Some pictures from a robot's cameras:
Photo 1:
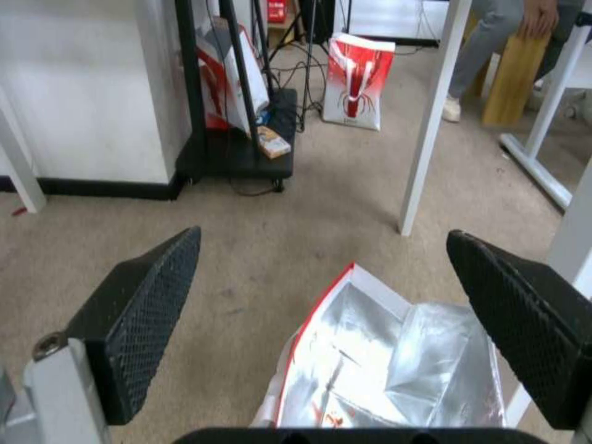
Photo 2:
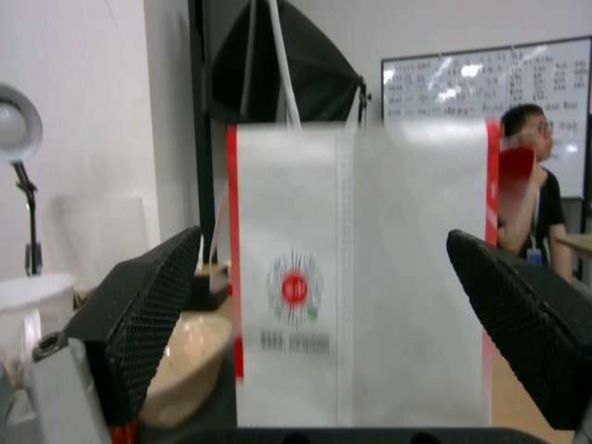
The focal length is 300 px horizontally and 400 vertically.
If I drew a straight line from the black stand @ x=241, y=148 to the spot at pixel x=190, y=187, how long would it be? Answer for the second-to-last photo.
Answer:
21.8 cm
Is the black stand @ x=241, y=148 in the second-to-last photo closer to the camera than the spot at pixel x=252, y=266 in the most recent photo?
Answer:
No
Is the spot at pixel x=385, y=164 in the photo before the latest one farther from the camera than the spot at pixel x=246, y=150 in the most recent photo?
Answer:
Yes
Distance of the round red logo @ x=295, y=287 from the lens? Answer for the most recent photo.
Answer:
33.1 cm
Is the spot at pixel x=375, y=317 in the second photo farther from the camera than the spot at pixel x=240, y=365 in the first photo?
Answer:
No
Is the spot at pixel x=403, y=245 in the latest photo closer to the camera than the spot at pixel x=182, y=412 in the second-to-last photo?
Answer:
Yes
